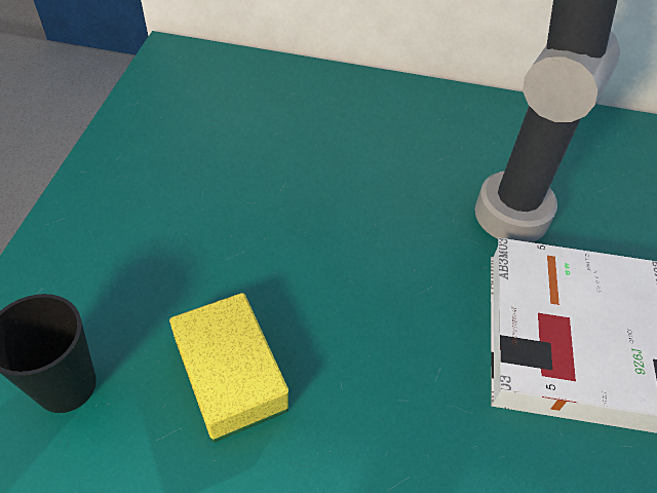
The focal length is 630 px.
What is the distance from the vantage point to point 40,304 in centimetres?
48.1

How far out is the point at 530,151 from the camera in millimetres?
565

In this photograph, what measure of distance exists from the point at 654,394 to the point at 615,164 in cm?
30.9

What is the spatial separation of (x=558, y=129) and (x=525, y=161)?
0.048 meters

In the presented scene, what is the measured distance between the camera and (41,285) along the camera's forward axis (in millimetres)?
585

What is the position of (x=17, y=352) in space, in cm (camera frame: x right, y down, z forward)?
(-24.1, 8.2, 49.0)

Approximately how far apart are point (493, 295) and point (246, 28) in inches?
18.73

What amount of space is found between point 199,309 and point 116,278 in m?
0.112

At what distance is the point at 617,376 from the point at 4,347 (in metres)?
0.485

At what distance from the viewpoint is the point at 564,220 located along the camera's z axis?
663 millimetres

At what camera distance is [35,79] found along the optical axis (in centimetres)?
194.2

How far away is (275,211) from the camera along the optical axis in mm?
653

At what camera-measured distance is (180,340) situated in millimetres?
512

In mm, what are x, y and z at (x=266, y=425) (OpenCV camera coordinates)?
(-50, 145, 510)

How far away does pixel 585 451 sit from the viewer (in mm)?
508

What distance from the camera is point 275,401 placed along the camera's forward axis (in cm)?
49.0

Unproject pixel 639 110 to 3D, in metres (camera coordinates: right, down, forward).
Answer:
(0.394, -0.173, 0.792)
